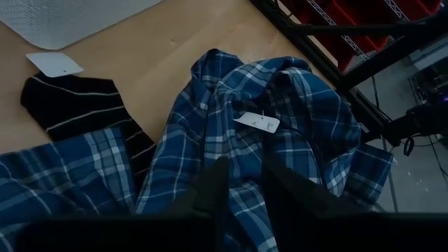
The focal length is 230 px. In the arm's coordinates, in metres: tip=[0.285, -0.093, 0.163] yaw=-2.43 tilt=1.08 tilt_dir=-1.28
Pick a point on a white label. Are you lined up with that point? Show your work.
White label: at (263, 122)
Going straight down, the gripper lands at: (134, 223)
Offset right in the picture ≈ 0.063 m
Offset up in the picture ≈ 0.076 m
Picture right, in the arm's axes = (cos(yaw), sin(yaw)) = (cos(-2.43), sin(-2.43)) = (-0.757, -0.653)
Picture up, in the arm's axes = (-sin(yaw), cos(yaw)) = (0.653, -0.757)
Move = offset right × picture right + offset up × picture up = 0.063 × (-0.757, -0.653) + 0.076 × (0.653, -0.757) = (0.002, -0.099) m
New position = tip + move = (0.285, -0.093) + (0.002, -0.099) = (0.287, -0.192) m
Distance to move = √(0.002² + (-0.099)²) = 0.099 m
Lined up (within 0.02 m)? 0.099 ≥ 0.02, so no
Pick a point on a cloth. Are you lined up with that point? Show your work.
Cloth: at (273, 86)
Going straight down, the gripper lands at: (134, 223)
Offset right in the picture ≈ 0.086 m
Offset up in the picture ≈ 0.135 m
Picture right, in the arm's axes = (cos(yaw), sin(yaw)) = (cos(-2.43), sin(-2.43)) = (-0.757, -0.653)
Picture up, in the arm's axes = (-sin(yaw), cos(yaw)) = (0.653, -0.757)
Move = offset right × picture right + offset up × picture up = 0.086 × (-0.757, -0.653) + 0.135 × (0.653, -0.757) = (0.023, -0.158) m
New position = tip + move = (0.285, -0.093) + (0.023, -0.158) = (0.308, -0.251) m
Distance to move = √(0.023² + (-0.158)²) = 0.160 m
Lined up (within 0.02 m)? 0.160 ≥ 0.02, so no
